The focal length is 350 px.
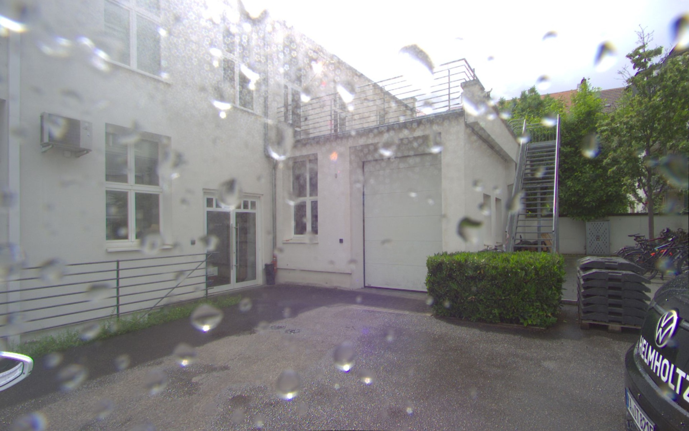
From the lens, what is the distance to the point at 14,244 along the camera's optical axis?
5700mm

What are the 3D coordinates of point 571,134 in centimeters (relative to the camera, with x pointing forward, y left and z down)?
(1631, -1050, -387)

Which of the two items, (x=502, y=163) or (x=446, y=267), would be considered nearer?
(x=446, y=267)

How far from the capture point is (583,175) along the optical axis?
15.2 meters

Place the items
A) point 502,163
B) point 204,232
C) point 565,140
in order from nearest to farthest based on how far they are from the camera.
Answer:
point 204,232 < point 502,163 < point 565,140

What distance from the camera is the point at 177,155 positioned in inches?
324

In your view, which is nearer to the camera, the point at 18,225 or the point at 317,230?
the point at 18,225

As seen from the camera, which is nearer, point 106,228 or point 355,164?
point 106,228

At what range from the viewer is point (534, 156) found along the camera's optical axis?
13.7m

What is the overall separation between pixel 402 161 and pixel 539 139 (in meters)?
11.1

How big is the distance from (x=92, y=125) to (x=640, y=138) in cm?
1460

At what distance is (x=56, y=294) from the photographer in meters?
6.24

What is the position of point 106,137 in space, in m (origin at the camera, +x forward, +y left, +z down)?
(6.98, 4.72, -1.62)

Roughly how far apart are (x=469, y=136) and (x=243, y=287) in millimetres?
6954

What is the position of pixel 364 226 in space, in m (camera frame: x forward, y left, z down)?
(9.78, -0.53, 0.12)

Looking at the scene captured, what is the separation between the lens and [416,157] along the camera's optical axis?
8996 millimetres

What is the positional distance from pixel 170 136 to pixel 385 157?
207 inches

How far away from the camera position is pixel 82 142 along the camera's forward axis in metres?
6.26

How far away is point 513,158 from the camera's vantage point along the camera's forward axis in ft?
39.2

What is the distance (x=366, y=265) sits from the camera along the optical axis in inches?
384

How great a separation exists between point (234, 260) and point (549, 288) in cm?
753

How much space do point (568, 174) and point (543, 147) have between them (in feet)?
10.6

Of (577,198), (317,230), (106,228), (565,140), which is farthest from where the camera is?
(565,140)
